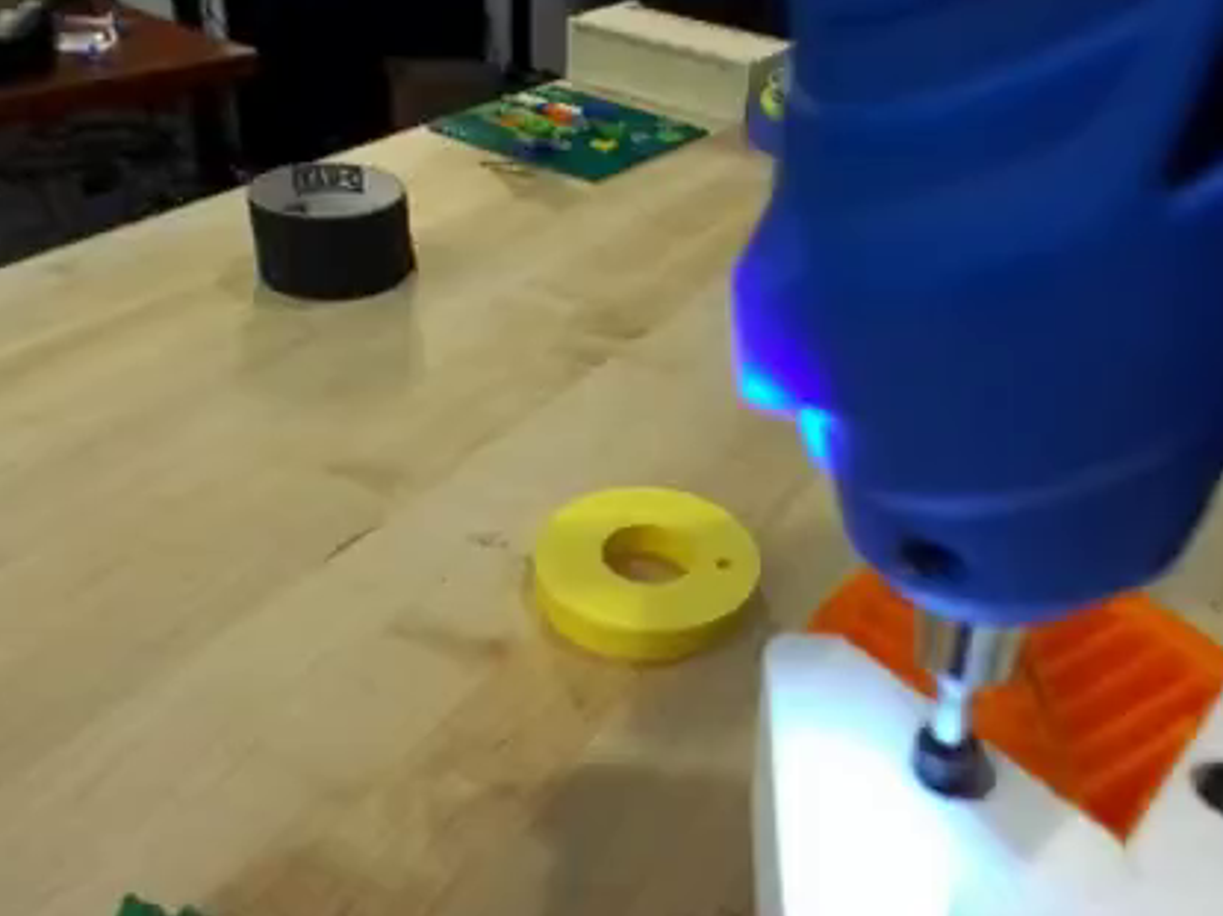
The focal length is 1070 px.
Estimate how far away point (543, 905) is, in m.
0.31
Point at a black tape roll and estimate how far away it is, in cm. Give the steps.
Location: (328, 210)
Edge pixels: (257, 241), (409, 219)
Span in pixels = √((409 - 257)² + (241 - 219)²) = 154 px
Physical span ≈ 8.1 cm
Depth = focal length × physical span / span in pixels = 1070 × 8.1 / 154 = 56.3 cm
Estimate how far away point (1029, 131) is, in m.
0.09
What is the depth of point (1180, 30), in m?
0.09
